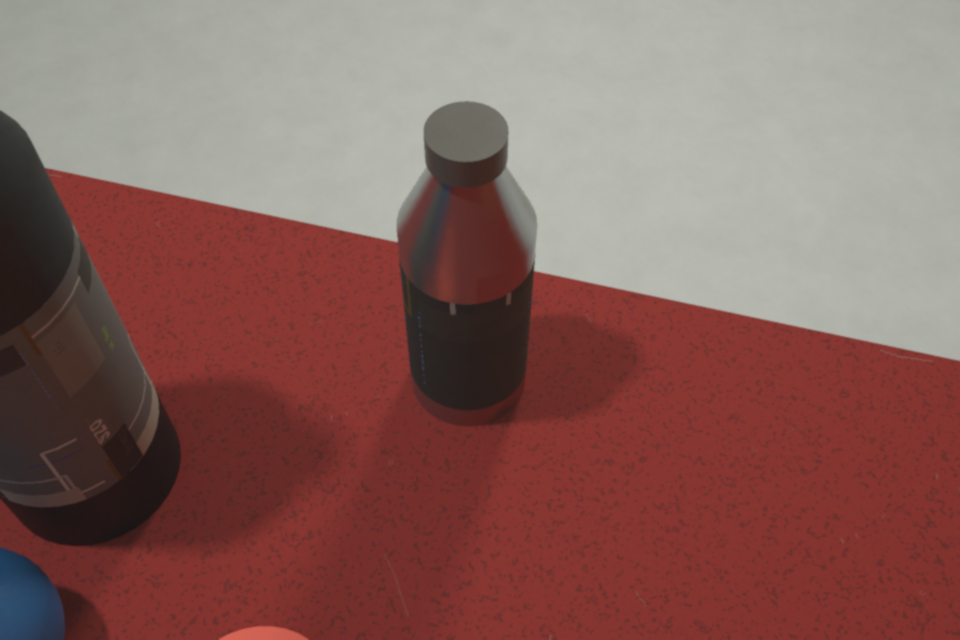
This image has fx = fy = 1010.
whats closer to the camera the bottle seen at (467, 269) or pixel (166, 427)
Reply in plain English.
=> The bottle seen at (467, 269) sits closer.
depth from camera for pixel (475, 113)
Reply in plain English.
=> That's 14.1 in.
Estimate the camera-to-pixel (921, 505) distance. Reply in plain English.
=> 17.6 in, roughly.
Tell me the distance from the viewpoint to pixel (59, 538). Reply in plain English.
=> The camera is 16.9 in from pixel (59, 538).
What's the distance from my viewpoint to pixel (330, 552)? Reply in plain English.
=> About 17.1 in from the camera.
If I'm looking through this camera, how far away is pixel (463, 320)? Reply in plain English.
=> It's roughly 15.7 in from the lens.
